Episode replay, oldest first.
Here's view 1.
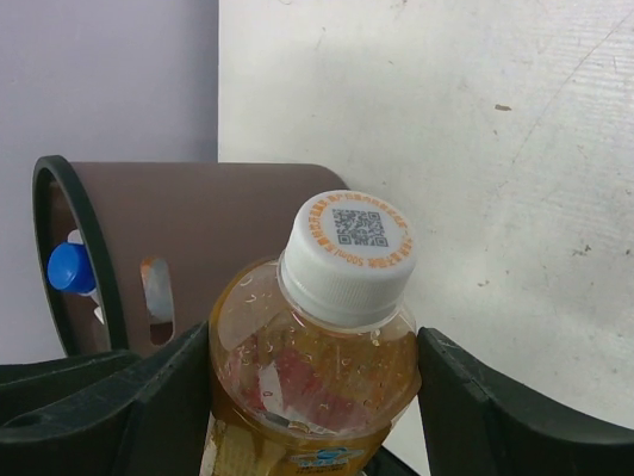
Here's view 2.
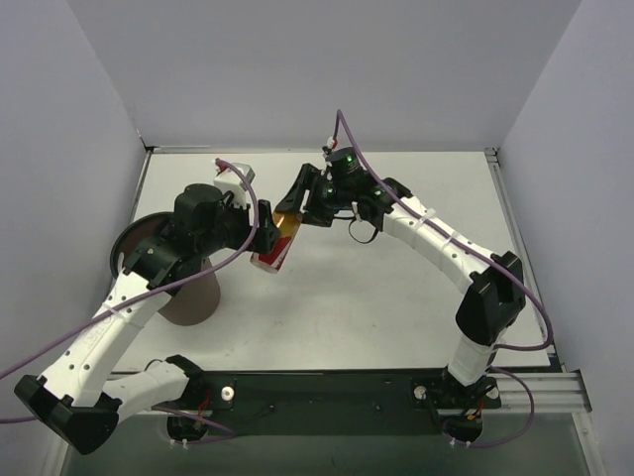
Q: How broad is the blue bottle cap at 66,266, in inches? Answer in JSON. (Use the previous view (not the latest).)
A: {"result_in": 1.1}
